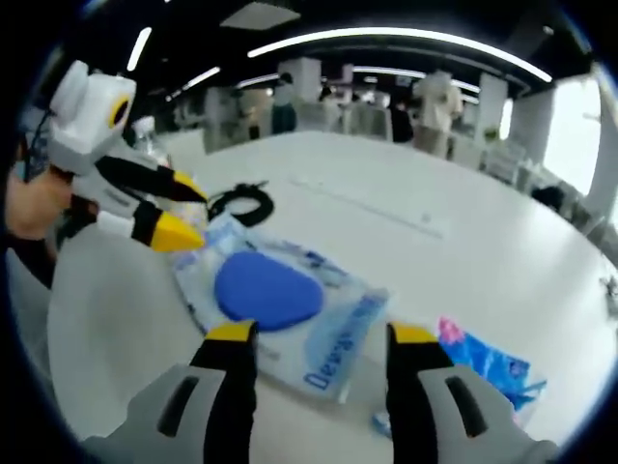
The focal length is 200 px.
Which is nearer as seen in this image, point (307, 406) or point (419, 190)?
point (307, 406)

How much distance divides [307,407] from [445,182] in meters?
0.541

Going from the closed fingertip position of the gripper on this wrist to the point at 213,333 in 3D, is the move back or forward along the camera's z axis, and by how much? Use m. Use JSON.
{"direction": "back", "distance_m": 0.040}

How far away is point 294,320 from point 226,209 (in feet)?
0.761

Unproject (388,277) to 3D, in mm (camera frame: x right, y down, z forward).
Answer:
(71, 44, 200)

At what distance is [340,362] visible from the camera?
0.352 ft

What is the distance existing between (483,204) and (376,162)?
0.995 feet

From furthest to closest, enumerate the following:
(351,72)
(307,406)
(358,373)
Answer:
(351,72) > (358,373) > (307,406)

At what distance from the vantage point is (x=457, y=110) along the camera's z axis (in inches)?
63.86

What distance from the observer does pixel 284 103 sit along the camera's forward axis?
2907 mm

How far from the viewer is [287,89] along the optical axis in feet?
9.184

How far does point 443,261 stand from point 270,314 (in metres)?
0.205

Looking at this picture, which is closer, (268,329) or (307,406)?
(307,406)

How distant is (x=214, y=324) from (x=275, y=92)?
3750 mm

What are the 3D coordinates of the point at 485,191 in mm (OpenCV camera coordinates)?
(465, -120, 429)

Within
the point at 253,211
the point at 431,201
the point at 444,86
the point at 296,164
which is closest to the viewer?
the point at 253,211

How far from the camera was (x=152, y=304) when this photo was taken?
6.00 inches

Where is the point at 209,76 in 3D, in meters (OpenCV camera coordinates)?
(-2.651, -3.789, 3.286)

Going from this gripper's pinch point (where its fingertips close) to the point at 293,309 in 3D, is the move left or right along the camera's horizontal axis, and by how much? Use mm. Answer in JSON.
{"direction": "left", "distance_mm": 31}

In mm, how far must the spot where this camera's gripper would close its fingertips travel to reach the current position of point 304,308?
32

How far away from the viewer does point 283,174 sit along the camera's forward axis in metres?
0.425

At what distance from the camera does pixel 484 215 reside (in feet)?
1.051

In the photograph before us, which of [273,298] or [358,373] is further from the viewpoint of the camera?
[273,298]

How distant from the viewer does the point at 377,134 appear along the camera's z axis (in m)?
1.703

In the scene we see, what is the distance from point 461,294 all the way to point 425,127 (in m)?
2.444

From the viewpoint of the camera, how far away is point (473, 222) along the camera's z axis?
0.294 m

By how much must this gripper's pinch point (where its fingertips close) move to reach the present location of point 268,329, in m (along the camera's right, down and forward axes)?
(-0.048, 0.014, 0.009)
